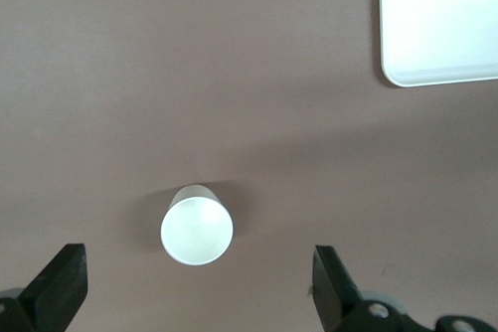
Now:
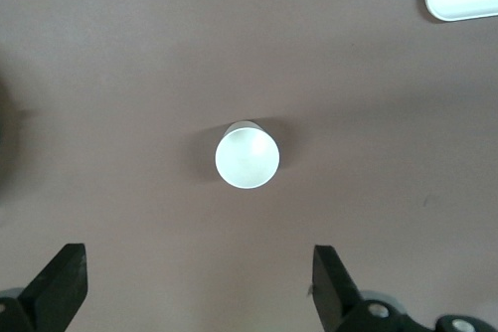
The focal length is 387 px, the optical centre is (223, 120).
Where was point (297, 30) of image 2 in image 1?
[254, 89]
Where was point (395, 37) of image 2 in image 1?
[352, 100]
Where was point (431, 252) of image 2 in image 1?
hidden
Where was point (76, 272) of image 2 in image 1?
on the gripper
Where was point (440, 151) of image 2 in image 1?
[398, 217]
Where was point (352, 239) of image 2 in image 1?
[309, 312]
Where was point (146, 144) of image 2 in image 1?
[83, 209]
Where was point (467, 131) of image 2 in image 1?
[423, 197]
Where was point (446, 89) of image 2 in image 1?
[402, 154]
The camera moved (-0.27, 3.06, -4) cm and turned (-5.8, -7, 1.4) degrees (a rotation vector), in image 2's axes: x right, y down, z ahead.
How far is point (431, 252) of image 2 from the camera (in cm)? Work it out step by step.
Match in image 1: hidden, so can't triangulate
Estimated depth: about 58.2 cm
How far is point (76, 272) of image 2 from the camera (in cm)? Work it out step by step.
Match in image 1: it moves with the camera, so can't triangulate
Estimated depth: about 14.3 cm
